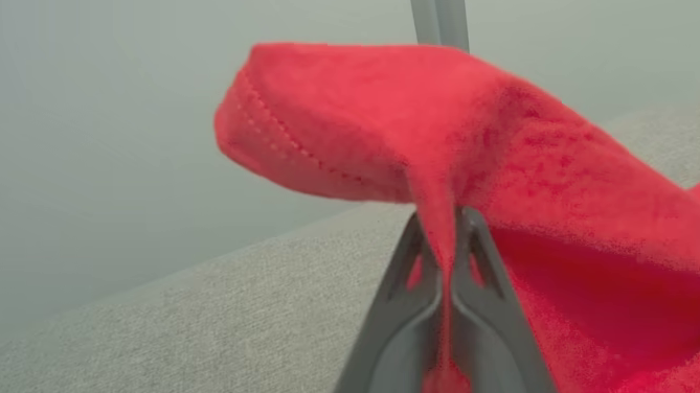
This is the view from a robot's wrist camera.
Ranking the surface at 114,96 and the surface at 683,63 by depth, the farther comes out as the surface at 683,63.
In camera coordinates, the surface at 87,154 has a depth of 20.3 inches.
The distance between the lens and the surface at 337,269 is 11.6 inches.
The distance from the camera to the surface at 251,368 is 10.0 inches.
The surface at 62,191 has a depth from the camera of 20.8 inches.
